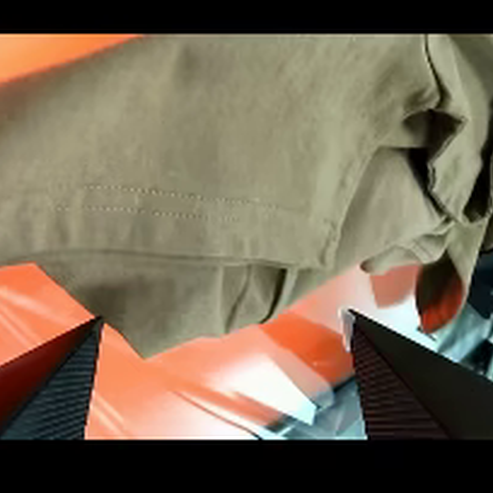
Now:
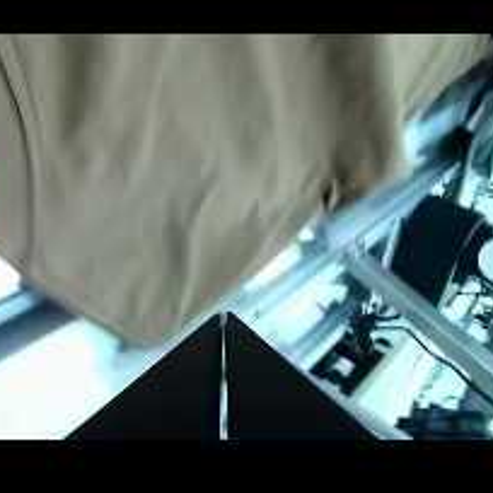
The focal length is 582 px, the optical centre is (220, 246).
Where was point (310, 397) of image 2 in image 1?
on the gripper
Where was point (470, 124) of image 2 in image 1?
[492, 339]
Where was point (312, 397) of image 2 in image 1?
on the gripper
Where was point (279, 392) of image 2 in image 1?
on the gripper
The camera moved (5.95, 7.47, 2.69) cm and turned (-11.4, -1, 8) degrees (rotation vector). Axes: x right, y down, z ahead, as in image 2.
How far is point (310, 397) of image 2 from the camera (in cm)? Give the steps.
In image 1: it moves with the camera, so can't triangulate
Depth by eye: about 12.0 cm
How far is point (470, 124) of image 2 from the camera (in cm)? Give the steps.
In image 1: (492, 339)
Lens distortion: small
Corrected for the turn = (492, 339) rotated by (11.4, 1, -8) degrees = (505, 184)
Shift in y = 184 - 124 = 60 px
Pixels from centre = 184 - 246 = -62 px
Depth = (focal length * move down - pixels from centre * move ahead) / shift = (582 * 7.47 - (-62) * 2.69) / 60 = (4347.54 - (-166.78)) / 60 = 4514.32 / 60 = 75.2 cm
